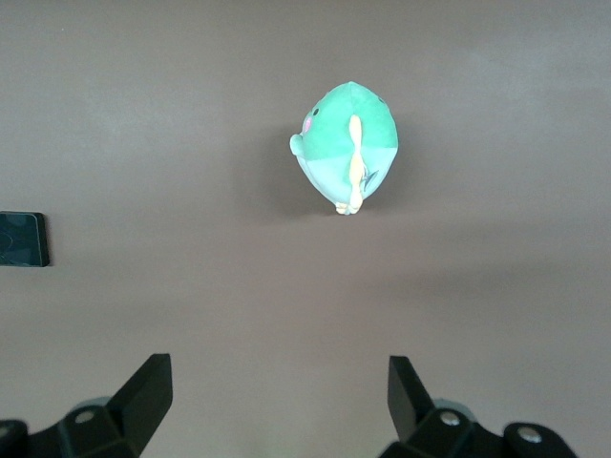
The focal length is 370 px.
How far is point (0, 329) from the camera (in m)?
0.60
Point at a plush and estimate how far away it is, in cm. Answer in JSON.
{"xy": [348, 145], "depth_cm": 36.7}
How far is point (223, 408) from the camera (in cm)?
62.8
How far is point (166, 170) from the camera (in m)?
0.55
